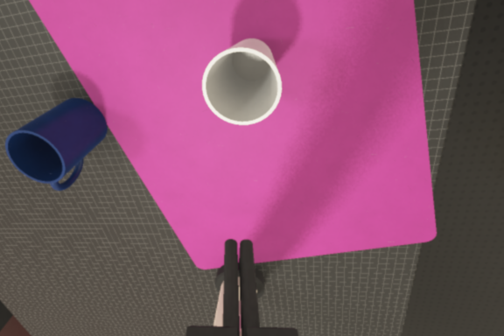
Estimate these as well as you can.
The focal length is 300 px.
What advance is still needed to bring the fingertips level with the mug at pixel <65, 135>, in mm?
219 mm

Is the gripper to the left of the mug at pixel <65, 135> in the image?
no

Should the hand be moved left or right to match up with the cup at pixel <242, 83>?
right

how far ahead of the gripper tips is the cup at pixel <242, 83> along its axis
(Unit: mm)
245 mm

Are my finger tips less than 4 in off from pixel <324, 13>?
no

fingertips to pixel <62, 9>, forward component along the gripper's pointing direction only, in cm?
29.1 cm

